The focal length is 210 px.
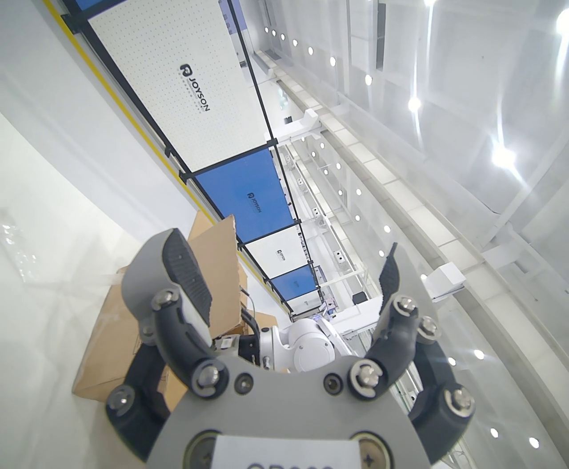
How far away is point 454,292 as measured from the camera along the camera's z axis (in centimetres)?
752.3

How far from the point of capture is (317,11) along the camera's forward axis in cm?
873.7

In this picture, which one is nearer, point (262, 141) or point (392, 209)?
point (262, 141)

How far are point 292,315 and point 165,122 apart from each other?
6.329m

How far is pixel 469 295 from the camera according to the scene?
7.320 meters

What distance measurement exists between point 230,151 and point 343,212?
9576 mm

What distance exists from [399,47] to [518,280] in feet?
28.993

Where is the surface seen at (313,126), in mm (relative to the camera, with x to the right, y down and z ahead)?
(1200, -5580, 10821)

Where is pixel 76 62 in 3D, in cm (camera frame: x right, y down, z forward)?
(-148.3, -119.1, 130.1)

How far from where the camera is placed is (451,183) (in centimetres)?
762.7

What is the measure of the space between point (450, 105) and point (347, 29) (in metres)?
5.122

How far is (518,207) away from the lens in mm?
5924

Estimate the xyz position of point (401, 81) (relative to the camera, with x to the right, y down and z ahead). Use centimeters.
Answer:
(396.7, -549.7, 731.6)

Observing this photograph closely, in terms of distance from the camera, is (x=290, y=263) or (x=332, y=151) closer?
(x=290, y=263)

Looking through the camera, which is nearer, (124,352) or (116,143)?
(124,352)

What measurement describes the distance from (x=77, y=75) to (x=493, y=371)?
1138.9cm

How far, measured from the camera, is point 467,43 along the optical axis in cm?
477.6

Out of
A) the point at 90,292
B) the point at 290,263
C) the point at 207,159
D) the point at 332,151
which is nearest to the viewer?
the point at 90,292

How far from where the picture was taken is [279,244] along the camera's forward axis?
3.959 metres

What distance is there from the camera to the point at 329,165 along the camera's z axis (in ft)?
38.269

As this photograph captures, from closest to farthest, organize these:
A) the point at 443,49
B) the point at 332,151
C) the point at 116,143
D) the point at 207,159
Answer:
1. the point at 116,143
2. the point at 207,159
3. the point at 443,49
4. the point at 332,151

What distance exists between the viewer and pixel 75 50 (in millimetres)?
1308

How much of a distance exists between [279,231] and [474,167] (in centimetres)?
718.6
